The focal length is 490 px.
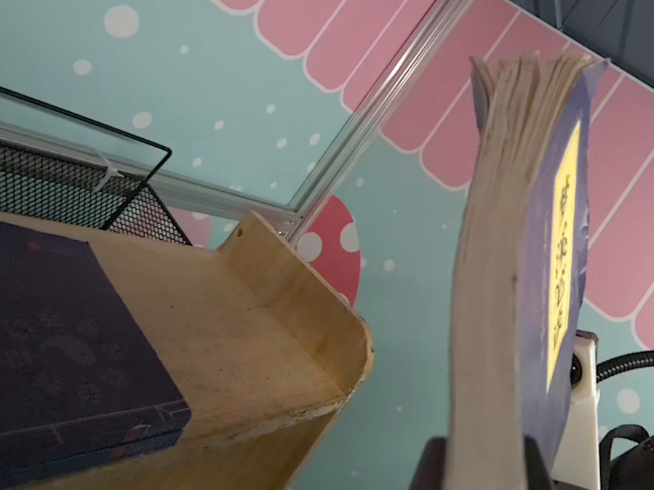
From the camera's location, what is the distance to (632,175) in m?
0.632

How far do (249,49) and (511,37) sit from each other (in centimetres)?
42.0

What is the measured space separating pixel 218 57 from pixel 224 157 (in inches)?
5.61

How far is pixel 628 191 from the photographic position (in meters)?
0.633

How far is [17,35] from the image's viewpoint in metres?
0.491

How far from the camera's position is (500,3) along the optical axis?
765 millimetres

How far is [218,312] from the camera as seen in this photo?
1.499ft

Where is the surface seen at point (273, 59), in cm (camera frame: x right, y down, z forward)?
(-6.5, -23.0, 67.5)

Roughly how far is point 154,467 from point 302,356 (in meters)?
0.182

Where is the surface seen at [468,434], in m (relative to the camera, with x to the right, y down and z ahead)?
(0.020, 0.026, 0.070)

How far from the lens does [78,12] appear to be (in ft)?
1.660

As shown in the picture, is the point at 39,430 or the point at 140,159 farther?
the point at 140,159

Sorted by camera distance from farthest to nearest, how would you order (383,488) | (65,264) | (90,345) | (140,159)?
(383,488)
(140,159)
(65,264)
(90,345)

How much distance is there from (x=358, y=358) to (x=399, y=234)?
0.383 m

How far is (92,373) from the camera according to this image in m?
0.294

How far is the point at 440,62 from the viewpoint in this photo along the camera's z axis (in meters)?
0.812

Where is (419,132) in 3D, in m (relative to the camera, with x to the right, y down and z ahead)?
(0.157, -0.179, 0.819)

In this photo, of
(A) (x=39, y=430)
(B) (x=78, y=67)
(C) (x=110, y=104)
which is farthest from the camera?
(C) (x=110, y=104)

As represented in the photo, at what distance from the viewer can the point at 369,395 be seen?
0.813 metres

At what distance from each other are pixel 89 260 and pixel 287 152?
19.07 inches

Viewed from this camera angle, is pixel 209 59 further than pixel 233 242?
Yes

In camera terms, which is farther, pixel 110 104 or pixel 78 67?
pixel 110 104

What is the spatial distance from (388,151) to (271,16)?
0.981ft
